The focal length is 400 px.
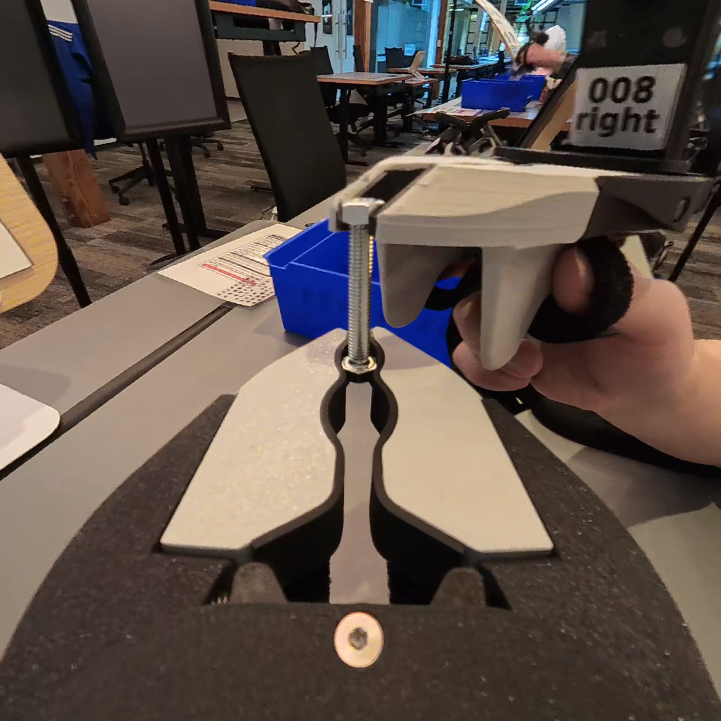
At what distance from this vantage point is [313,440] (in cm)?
8.4

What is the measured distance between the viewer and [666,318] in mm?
165

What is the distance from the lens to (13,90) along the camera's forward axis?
78.0 cm

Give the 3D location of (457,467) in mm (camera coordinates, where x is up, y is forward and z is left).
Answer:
(-21, 78, -19)

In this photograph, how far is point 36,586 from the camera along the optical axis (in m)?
0.267

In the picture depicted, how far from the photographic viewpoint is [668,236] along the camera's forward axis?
8.852 feet

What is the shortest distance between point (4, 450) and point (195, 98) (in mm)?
770

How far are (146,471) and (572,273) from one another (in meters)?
0.121

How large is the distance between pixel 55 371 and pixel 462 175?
1.628 feet

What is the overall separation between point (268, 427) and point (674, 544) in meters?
0.359

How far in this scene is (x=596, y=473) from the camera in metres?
0.357

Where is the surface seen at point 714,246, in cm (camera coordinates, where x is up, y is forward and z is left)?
(76.0, 265.9, -236.2)

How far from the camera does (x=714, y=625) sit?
0.261 m

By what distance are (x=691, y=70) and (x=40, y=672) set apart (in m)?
0.233

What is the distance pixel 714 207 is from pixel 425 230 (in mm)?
2166

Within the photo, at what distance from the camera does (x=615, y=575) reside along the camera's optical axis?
0.061 meters

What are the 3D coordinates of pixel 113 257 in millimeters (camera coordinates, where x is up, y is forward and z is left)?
(600, 2353, 1436)

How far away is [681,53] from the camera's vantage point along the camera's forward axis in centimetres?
14.2
